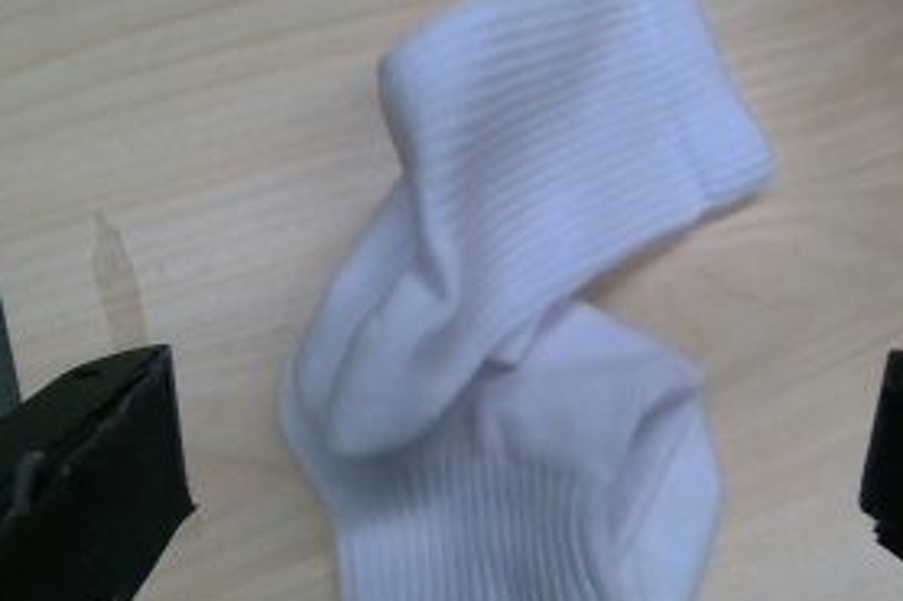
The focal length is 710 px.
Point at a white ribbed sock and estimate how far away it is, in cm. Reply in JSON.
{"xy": [518, 384], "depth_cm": 16.6}
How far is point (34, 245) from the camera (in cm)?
19.0
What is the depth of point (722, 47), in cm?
20.4
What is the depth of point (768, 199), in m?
0.20
